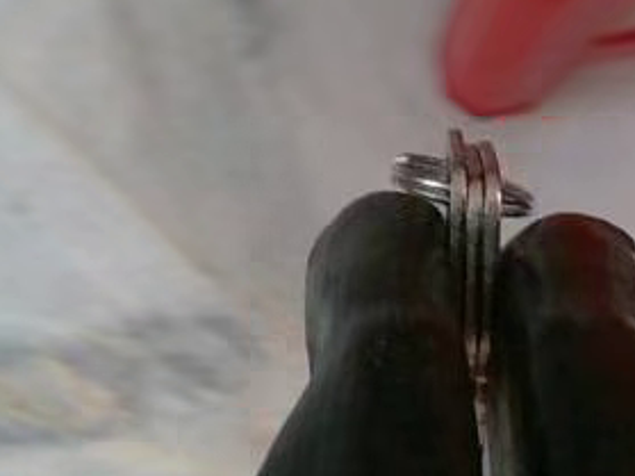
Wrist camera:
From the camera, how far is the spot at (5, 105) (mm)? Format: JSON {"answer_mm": 644}
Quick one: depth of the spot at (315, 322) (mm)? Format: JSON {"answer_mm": 86}
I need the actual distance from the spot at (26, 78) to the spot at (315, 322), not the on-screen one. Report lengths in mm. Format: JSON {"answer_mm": 602}
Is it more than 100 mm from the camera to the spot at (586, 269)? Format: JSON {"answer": false}
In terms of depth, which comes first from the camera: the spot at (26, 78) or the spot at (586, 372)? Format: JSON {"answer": "spot at (586, 372)"}
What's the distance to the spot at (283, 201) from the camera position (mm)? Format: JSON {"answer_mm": 627}
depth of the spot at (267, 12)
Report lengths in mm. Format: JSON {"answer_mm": 628}
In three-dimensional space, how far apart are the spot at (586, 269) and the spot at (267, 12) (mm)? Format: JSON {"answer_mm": 572}
